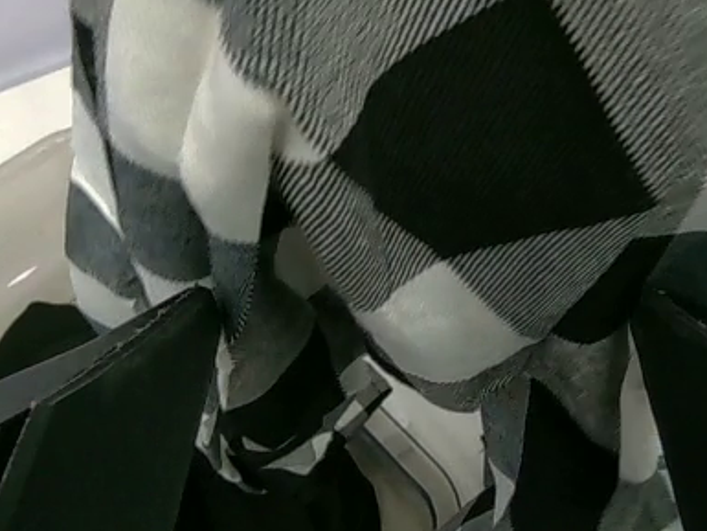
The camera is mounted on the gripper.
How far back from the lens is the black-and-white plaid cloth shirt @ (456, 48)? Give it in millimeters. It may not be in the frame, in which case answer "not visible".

90

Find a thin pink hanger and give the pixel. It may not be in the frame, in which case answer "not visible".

not visible

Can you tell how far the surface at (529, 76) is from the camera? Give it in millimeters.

90

